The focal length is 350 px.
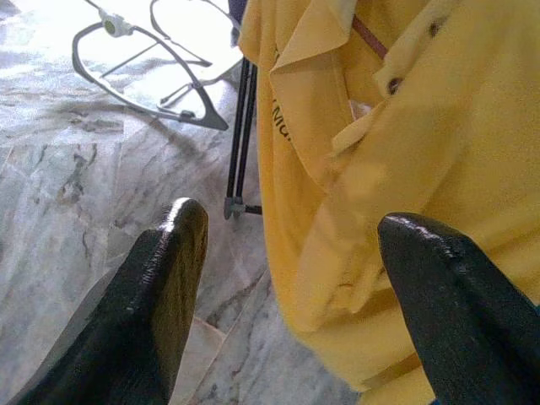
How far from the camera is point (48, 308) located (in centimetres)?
70.6

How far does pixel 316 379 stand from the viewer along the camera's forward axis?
2.293ft

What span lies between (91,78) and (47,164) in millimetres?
364

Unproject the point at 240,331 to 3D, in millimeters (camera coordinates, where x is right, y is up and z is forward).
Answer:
(-69, -279, 735)

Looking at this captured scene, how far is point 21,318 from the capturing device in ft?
2.255

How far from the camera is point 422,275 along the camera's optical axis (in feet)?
0.253

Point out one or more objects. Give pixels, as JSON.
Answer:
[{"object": "yellow shirt", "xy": [380, 152]}]

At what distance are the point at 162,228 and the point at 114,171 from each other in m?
0.965

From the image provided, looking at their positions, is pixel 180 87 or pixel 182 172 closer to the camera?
pixel 182 172

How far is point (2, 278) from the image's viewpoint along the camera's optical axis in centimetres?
72.9

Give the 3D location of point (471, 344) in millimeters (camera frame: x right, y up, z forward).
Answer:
(35, -25, 60)

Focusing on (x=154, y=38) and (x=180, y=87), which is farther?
(x=180, y=87)

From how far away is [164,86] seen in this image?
1.213 m

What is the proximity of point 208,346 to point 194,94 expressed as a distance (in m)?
0.845

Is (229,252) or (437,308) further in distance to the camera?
(229,252)

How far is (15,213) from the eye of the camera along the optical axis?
82.5cm

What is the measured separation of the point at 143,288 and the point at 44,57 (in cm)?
149.7

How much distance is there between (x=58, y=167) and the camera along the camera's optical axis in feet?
3.043
